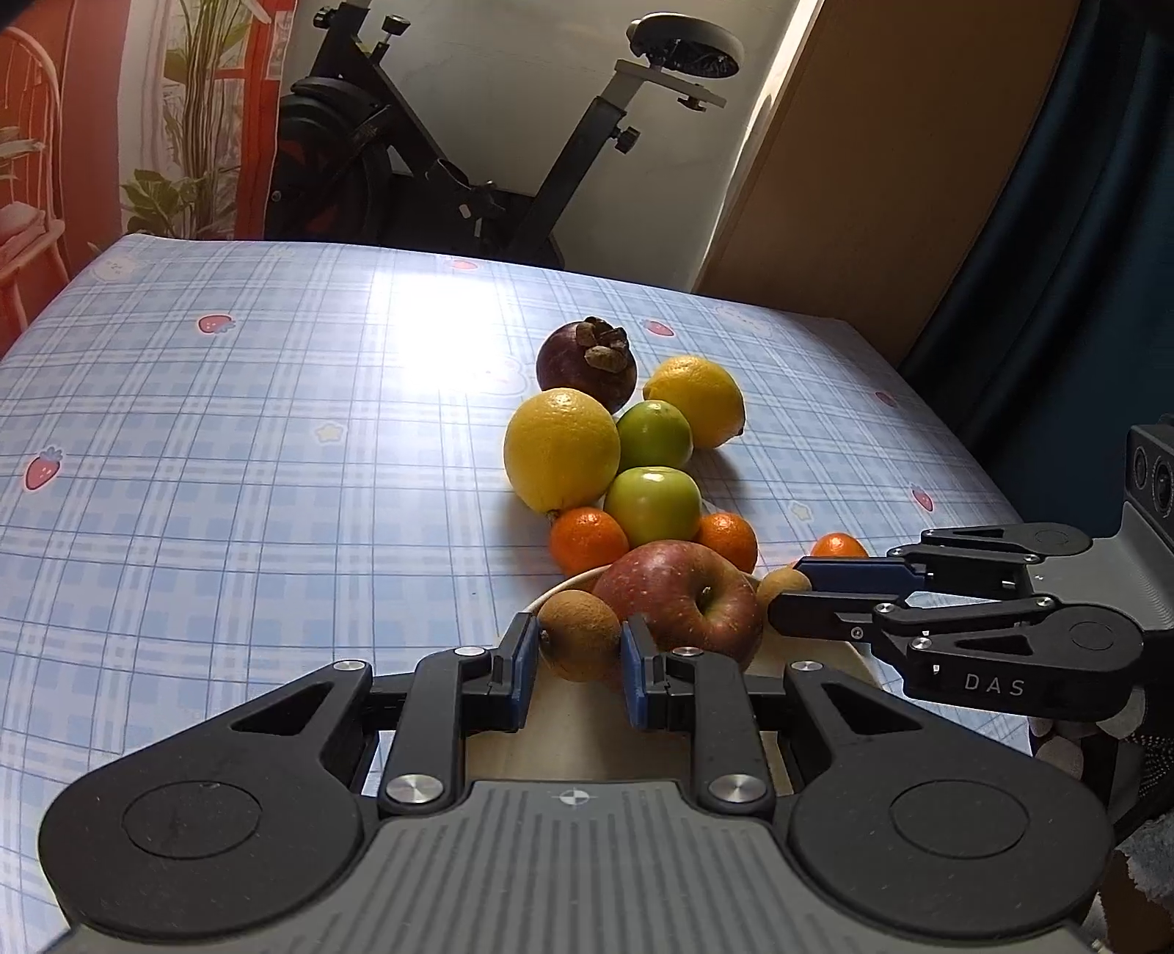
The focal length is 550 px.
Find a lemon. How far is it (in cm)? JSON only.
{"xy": [560, 455], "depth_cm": 24.1}
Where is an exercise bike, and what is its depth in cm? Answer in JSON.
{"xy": [336, 187], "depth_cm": 94.5}
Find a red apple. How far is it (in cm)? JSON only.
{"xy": [690, 597], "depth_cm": 18.4}
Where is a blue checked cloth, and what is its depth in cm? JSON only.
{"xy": [254, 478], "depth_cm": 23.4}
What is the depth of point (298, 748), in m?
0.06
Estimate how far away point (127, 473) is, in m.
0.21
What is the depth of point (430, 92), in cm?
104.0
